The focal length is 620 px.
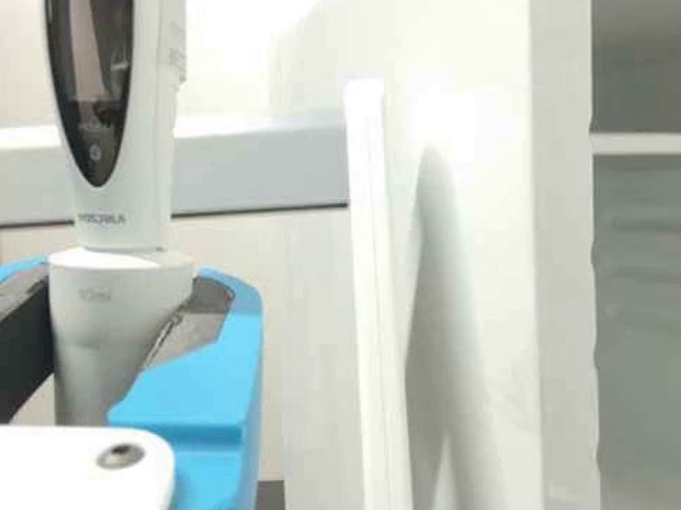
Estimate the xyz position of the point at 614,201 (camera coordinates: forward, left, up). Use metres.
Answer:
(0.597, -0.259, 0.052)

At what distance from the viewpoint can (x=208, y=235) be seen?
1.095 m

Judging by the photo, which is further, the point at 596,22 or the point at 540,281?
the point at 596,22

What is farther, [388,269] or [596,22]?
[596,22]

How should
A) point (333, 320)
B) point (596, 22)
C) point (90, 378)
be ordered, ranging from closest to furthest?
point (90, 378)
point (596, 22)
point (333, 320)

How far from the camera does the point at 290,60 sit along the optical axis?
0.504 m

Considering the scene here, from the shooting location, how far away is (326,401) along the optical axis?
48.3cm

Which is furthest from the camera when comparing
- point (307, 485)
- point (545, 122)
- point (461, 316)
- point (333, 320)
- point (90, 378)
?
point (307, 485)

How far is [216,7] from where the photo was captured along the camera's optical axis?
1055mm

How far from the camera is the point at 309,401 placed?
0.524 meters

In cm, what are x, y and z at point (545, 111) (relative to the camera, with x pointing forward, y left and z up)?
(26.3, -8.6, 6.1)

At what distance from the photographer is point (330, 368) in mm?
467

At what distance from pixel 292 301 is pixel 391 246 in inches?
11.24

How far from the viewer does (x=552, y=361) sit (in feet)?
0.894

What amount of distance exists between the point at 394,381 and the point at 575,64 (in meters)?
0.158

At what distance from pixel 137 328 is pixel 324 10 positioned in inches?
14.57

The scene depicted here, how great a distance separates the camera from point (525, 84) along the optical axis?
26.1 cm

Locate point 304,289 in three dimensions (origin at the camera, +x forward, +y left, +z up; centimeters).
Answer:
(52.1, 3.0, -2.9)

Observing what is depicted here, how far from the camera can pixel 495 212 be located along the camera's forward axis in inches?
11.18

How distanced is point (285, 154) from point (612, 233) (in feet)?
1.371

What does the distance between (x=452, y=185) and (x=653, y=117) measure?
31.9 centimetres

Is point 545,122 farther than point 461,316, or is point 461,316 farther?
point 461,316

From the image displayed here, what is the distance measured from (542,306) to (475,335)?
0.147 feet
